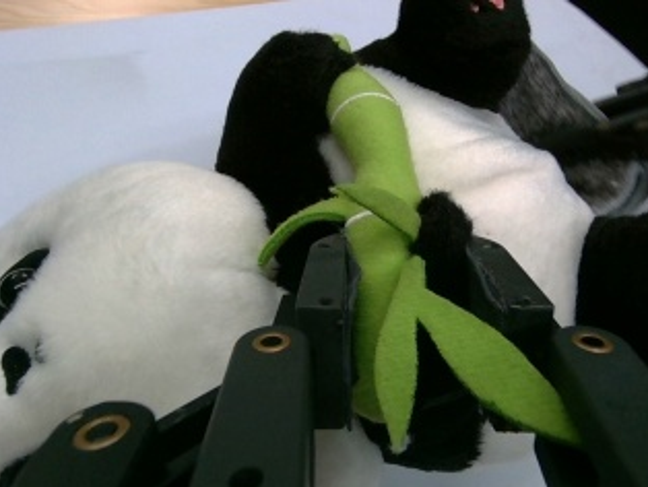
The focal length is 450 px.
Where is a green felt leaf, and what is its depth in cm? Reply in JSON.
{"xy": [498, 374], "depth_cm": 7.4}
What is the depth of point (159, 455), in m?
0.062
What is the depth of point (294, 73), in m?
0.141
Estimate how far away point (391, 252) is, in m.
0.103
